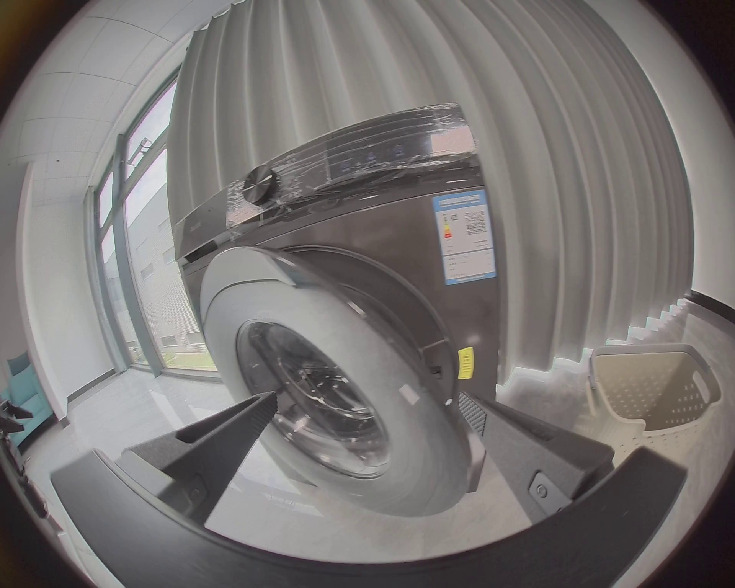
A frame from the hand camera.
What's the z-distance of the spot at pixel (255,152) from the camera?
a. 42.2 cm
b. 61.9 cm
b. 61.9 cm
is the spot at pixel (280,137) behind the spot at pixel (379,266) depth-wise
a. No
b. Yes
b. Yes
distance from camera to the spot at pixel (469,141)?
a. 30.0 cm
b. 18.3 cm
b. 18.3 cm
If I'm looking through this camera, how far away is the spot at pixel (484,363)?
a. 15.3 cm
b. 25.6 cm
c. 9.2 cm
b. 25.6 cm
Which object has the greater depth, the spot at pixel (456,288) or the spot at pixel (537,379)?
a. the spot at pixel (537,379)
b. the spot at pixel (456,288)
a. the spot at pixel (537,379)
